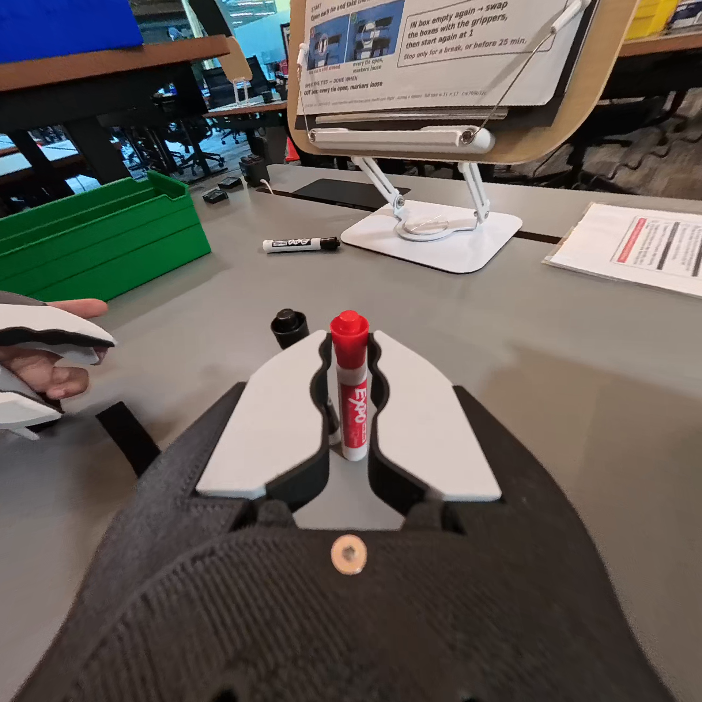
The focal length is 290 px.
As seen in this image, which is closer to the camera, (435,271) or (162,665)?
(162,665)

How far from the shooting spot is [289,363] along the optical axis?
10.5 cm

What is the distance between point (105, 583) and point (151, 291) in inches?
18.95

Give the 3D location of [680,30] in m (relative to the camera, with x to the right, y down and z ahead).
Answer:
(1.125, -1.094, 1.005)

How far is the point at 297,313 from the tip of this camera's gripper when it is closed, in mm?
31

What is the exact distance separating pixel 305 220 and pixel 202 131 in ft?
15.447

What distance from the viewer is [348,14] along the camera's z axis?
290mm

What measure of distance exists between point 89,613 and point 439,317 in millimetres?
301

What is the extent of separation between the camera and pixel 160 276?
1.537 ft

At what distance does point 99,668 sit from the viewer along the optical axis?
0.127 ft

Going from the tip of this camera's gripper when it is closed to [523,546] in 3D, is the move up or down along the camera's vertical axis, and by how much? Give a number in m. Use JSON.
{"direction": "down", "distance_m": 0.044}

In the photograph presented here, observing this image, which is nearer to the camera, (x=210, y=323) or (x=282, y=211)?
(x=210, y=323)

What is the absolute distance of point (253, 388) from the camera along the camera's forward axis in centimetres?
9.3

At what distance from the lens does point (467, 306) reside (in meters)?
0.311

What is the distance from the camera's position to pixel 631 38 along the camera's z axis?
3.410 feet

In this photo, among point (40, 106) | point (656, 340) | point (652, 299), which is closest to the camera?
point (656, 340)

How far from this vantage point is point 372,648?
4.1 centimetres

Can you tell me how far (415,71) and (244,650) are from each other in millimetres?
370

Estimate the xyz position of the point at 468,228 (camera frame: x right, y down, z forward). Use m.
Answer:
(0.164, -0.170, 0.408)

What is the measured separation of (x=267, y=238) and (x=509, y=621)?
546 mm

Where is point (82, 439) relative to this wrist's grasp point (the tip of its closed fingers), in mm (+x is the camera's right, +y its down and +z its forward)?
(-240, 86, 119)

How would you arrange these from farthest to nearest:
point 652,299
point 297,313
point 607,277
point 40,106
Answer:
point 40,106 → point 607,277 → point 652,299 → point 297,313

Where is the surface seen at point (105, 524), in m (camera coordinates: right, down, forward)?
(-0.173, 0.122, 0.208)

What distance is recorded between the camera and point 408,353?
112 mm

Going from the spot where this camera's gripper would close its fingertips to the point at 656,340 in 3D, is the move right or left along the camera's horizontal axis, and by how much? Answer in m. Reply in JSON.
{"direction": "right", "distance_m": 0.255}

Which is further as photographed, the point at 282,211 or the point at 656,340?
the point at 282,211

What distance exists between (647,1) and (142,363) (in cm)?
181.6
